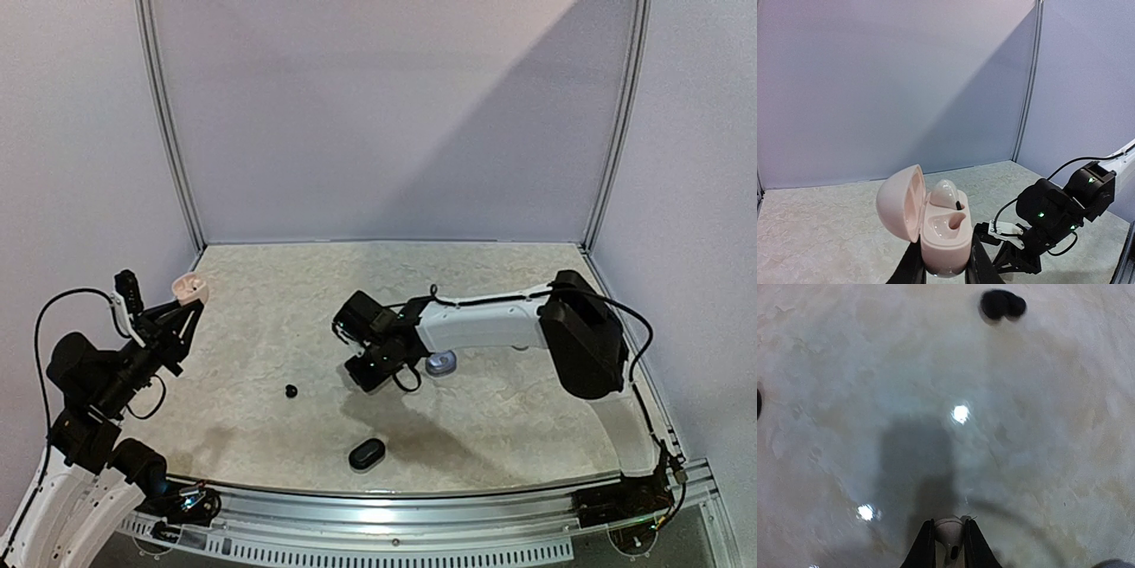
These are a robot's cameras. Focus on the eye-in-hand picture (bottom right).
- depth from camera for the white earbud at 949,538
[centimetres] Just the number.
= 8.7
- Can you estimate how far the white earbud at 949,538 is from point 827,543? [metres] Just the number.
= 0.075
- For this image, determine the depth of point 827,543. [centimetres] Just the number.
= 9.2
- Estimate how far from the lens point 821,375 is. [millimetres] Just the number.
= 98
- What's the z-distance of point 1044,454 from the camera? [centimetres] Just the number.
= 10.1
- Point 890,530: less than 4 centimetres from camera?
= no
